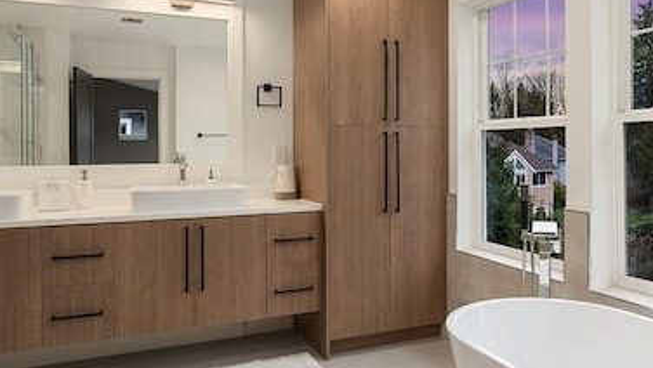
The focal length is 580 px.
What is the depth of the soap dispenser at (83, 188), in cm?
337.0
